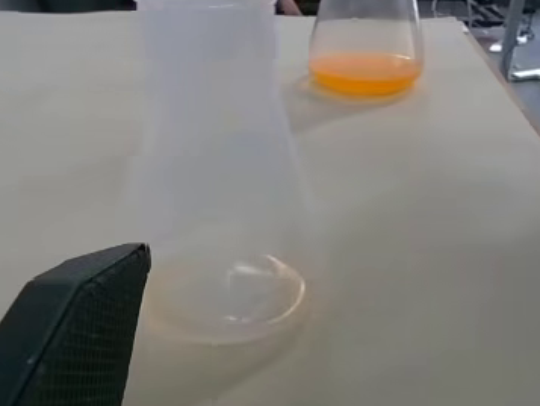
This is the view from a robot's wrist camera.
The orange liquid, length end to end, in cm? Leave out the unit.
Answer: 8.4
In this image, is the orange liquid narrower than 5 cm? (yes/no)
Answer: Yes.
